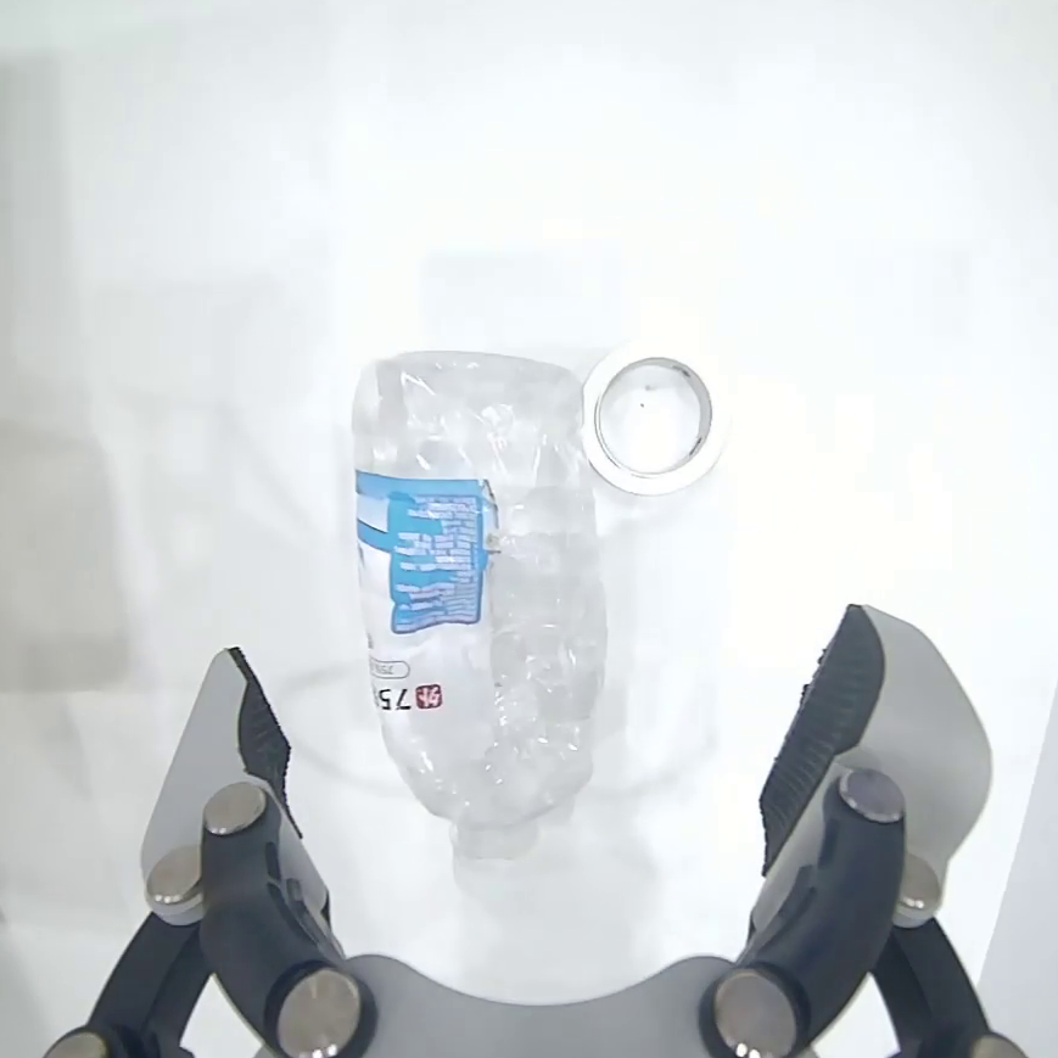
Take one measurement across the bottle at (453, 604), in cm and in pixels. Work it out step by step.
Actual span ≈ 8.1 cm
Edge pixels: (364, 612), (602, 592)
Span in pixels = √((602 − 364)² + (612 − 592)²) = 239 px
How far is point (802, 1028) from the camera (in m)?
0.06
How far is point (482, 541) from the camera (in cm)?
16.2
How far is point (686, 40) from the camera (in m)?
0.17
